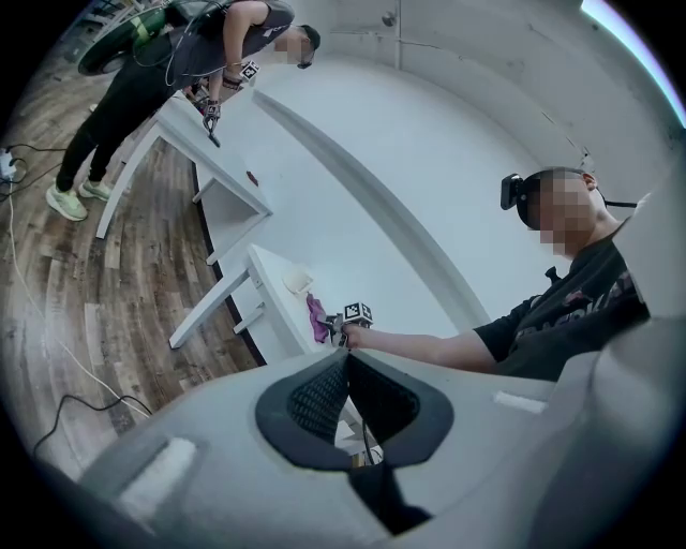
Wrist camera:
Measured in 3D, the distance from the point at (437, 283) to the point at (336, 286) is 65 centimetres.
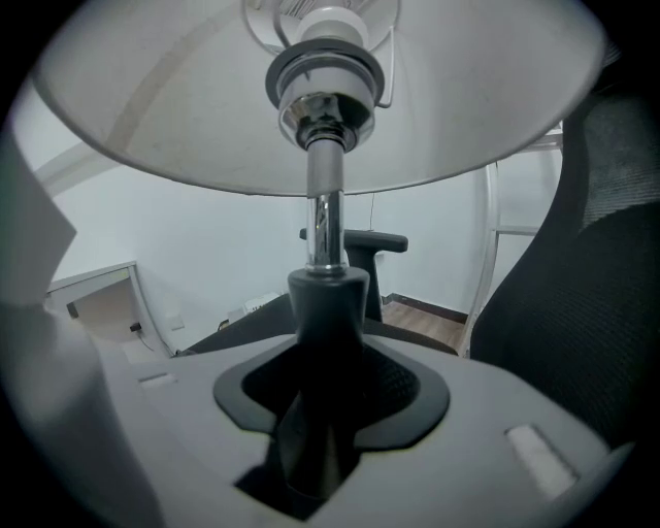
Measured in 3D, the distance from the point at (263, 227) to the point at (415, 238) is 100 centimetres.
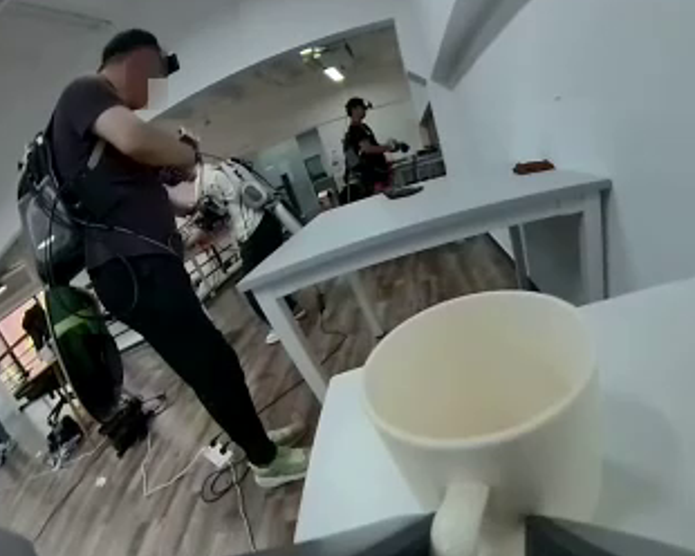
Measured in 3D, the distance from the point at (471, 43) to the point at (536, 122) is 98 centimetres.
